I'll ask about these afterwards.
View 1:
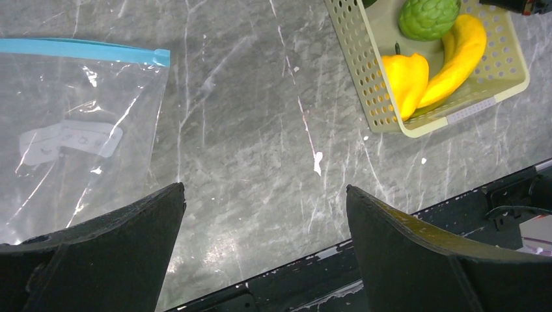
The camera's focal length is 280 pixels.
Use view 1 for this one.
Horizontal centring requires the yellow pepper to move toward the left.
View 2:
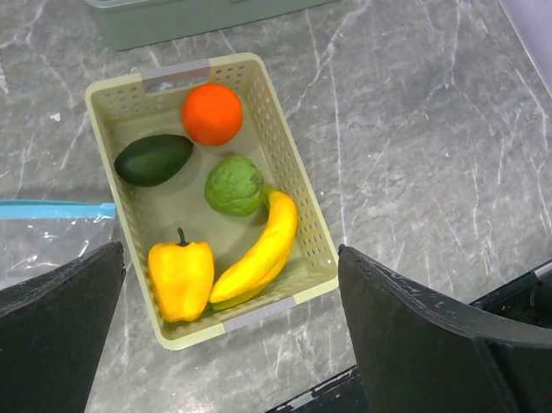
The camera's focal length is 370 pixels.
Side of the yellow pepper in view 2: left.
